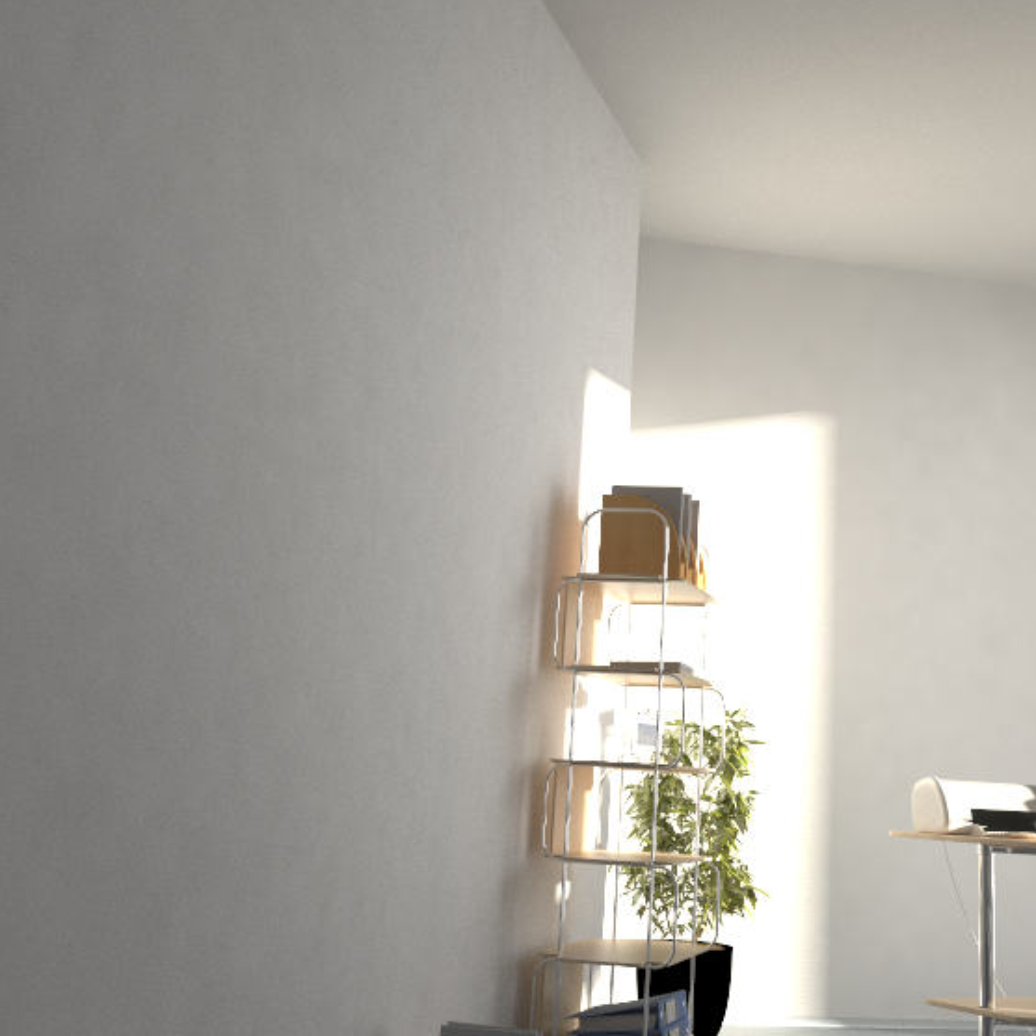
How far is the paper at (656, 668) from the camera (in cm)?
486.8
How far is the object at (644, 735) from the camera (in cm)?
471.9
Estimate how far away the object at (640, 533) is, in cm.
481.9
